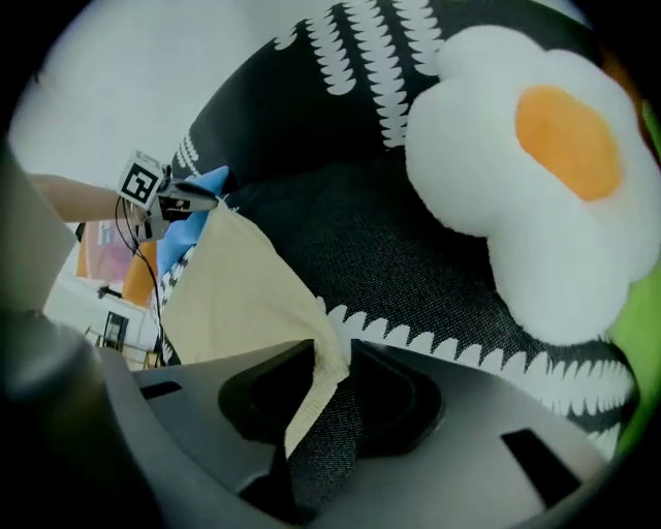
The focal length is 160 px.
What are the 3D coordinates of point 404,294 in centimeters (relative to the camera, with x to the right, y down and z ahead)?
(5.8, 2.5, 11.7)

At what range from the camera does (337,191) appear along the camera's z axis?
217mm

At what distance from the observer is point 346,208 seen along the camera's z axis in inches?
7.48

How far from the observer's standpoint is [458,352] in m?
0.080

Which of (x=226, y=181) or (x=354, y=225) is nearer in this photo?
(x=354, y=225)

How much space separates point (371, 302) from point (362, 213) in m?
0.104

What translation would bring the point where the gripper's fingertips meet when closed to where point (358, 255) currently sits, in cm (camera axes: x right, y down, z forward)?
(3.4, -6.1, 4.4)

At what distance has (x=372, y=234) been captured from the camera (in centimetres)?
15.6

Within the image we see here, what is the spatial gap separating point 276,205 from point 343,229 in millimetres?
163

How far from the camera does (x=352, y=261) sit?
150 mm

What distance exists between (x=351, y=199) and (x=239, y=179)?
0.391m

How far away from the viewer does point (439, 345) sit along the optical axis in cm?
8.8

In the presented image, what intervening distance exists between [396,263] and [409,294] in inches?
1.18

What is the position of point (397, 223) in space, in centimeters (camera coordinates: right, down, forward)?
(6.7, -4.1, 15.0)

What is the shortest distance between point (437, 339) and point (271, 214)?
284 millimetres

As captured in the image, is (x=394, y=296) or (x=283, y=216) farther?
(x=283, y=216)

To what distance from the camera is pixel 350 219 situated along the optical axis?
177mm

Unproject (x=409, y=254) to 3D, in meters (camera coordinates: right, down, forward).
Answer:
(0.069, -0.008, 0.130)

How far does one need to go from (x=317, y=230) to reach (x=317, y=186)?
105 mm

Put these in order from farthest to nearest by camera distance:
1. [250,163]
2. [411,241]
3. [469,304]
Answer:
[250,163]
[411,241]
[469,304]

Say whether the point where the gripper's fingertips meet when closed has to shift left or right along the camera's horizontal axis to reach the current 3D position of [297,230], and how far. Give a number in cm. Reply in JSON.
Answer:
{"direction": "left", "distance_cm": 3.9}

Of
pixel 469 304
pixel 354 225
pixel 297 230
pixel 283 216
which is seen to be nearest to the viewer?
pixel 469 304

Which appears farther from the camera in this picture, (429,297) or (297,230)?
(297,230)

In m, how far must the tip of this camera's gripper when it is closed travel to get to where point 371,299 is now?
0.051

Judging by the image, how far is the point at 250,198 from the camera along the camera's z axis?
329mm

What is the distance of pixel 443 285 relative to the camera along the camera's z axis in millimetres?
106
